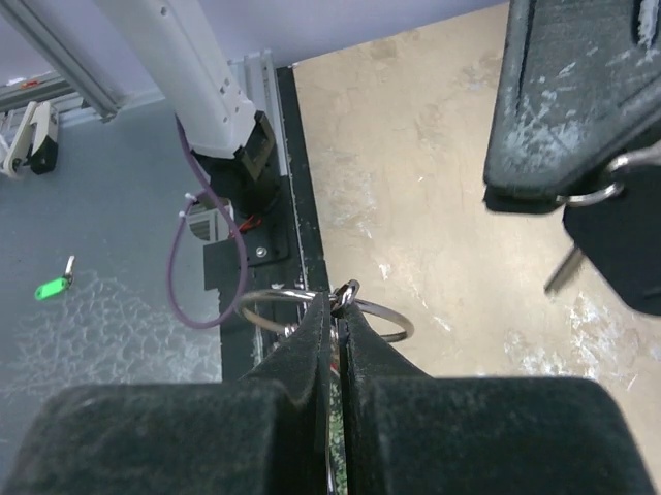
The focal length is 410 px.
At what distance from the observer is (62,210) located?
0.63m

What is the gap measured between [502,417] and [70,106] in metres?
0.89

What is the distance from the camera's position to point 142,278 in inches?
21.52

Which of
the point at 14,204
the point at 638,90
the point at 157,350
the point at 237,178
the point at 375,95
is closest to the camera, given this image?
the point at 638,90

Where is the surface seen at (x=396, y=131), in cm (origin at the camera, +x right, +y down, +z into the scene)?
(8.3, -17.2, 57.2)

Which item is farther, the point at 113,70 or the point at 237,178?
the point at 113,70

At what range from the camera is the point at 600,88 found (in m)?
0.07

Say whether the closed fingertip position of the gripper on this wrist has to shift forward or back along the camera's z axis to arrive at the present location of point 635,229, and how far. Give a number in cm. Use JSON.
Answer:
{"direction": "back", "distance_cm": 6.7}

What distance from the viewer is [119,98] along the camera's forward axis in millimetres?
705

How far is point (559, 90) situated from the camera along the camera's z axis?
75mm

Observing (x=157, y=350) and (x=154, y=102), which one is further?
(x=154, y=102)

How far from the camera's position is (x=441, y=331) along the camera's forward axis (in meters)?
0.45

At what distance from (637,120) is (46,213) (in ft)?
2.49

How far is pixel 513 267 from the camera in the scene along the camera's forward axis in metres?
0.46

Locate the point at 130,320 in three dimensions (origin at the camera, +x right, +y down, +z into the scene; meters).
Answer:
(-0.268, 0.088, 0.523)

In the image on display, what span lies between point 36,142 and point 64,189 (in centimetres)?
9.5

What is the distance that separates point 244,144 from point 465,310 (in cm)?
29.9

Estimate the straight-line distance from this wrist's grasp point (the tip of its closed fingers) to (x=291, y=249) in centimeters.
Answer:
37.8

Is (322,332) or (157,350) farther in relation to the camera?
(157,350)

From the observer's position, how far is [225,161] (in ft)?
1.39

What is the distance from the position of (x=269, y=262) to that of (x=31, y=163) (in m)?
0.46

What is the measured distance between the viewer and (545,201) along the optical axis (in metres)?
0.08

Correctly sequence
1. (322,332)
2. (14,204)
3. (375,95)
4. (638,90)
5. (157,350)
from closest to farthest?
(638,90), (322,332), (157,350), (375,95), (14,204)

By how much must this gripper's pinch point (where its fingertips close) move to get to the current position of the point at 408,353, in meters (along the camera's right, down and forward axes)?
(0.079, 0.094, 0.294)

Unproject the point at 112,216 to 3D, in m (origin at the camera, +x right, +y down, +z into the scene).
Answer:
(-0.338, -0.055, 0.604)

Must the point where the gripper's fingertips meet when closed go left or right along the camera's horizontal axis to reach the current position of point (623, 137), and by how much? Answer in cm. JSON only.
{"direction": "right", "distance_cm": 5.1}

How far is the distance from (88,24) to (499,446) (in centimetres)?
76.6
